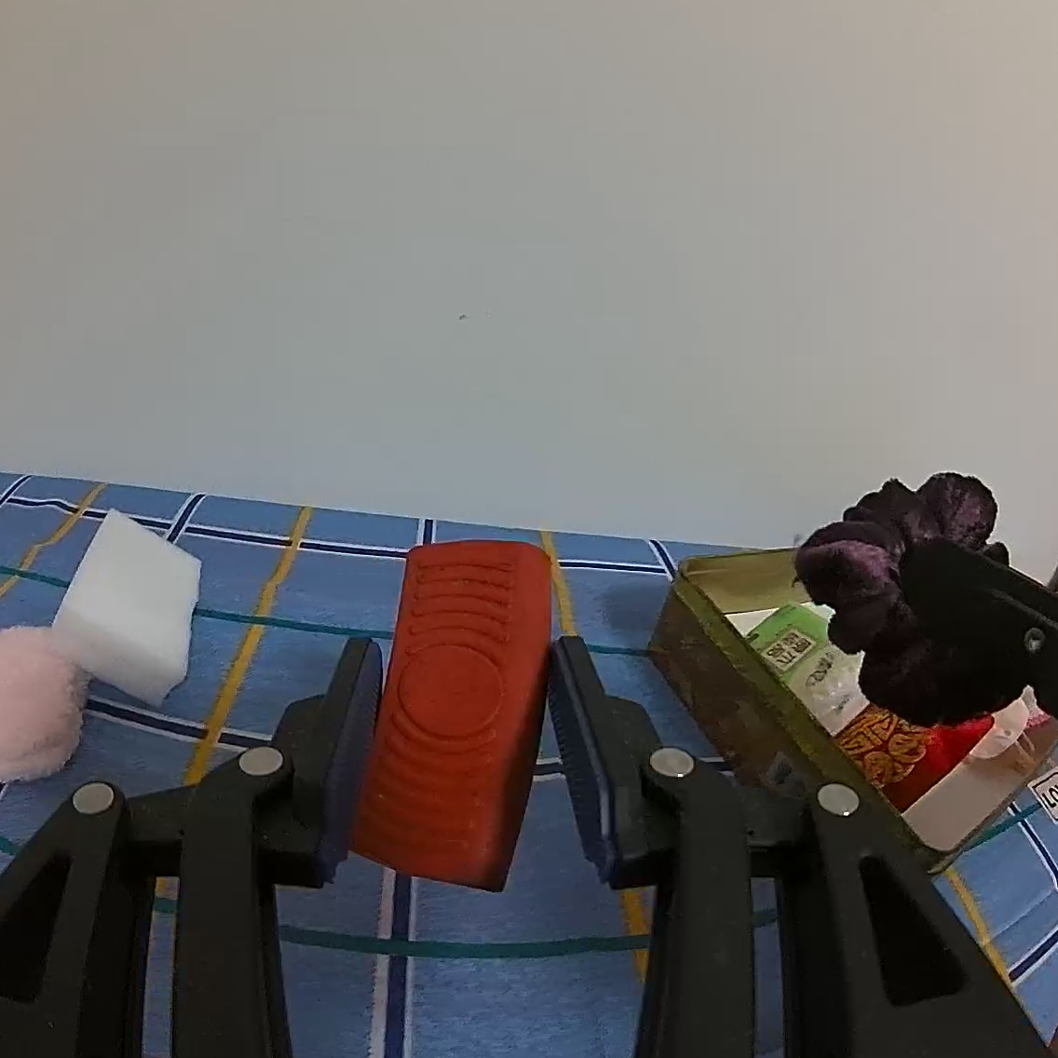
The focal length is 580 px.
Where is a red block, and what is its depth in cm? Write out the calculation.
Pixel: (454, 712)
Endpoints: (383, 692), (542, 725)
Apparent size = sqrt((542 - 383)^2 + (725 - 692)^2) = 162 px
Actual size: about 3.3 cm
Depth = focal length * actual size / apparent size = 580 * 3.3 / 162 = 11.8 cm
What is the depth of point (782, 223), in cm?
28.9
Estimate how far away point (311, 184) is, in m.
0.284
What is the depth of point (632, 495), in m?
0.375
